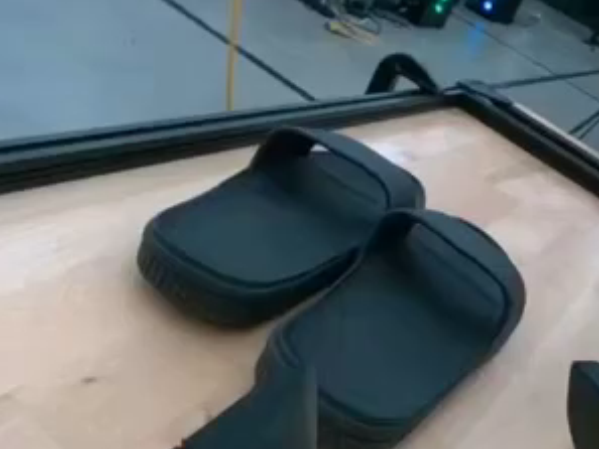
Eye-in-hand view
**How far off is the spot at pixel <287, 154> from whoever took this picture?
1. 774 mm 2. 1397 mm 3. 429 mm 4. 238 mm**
3.

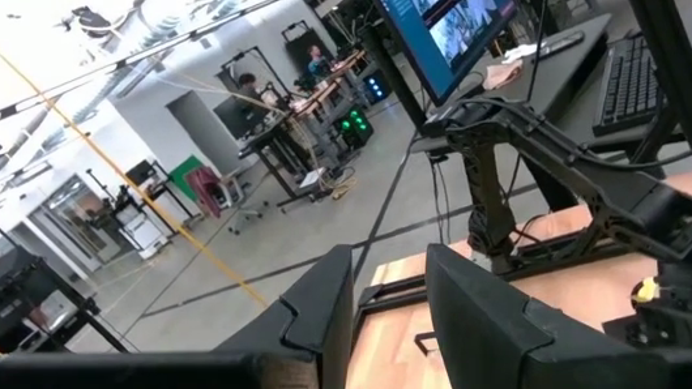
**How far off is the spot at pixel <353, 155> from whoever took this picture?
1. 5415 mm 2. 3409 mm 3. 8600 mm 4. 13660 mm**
1.

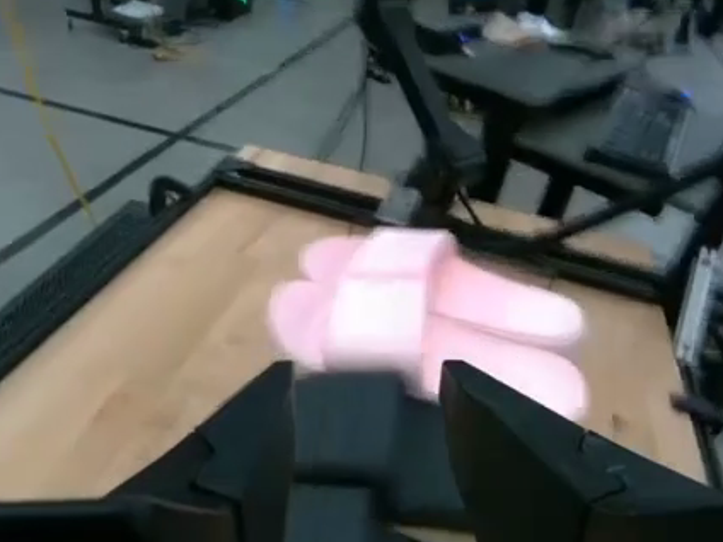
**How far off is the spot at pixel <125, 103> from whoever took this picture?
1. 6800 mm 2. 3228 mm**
2.

